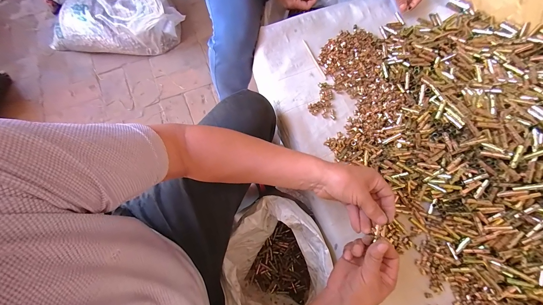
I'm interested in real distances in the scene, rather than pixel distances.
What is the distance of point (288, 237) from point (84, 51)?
111.2 centimetres

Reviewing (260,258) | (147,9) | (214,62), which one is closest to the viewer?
(214,62)

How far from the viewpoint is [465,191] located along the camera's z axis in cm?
45.9

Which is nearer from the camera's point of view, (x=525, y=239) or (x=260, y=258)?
(x=525, y=239)

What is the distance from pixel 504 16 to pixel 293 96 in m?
0.540

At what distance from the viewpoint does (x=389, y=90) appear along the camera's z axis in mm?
531

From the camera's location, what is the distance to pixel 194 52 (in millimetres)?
1049

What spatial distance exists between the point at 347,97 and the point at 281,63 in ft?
0.581

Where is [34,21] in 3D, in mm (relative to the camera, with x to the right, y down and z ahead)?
(-1058, -586, 1049)

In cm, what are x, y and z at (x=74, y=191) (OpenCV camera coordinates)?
(-18.4, 3.6, 21.9)

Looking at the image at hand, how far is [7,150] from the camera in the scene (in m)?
0.179

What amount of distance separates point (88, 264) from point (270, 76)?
0.471 meters

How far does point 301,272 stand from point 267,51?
0.667 m

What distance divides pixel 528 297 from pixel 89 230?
681 millimetres

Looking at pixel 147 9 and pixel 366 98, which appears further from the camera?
pixel 147 9

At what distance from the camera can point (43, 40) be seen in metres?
1.029

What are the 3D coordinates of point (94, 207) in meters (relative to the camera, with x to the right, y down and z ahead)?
(-0.184, 0.057, 0.243)

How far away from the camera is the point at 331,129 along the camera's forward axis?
525mm

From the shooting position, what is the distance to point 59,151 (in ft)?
0.688

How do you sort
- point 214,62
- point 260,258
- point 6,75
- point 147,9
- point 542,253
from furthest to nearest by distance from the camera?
point 6,75 > point 147,9 > point 260,258 > point 214,62 > point 542,253

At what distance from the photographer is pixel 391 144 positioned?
19.69 inches

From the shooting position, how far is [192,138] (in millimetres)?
355

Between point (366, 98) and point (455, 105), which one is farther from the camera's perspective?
point (366, 98)
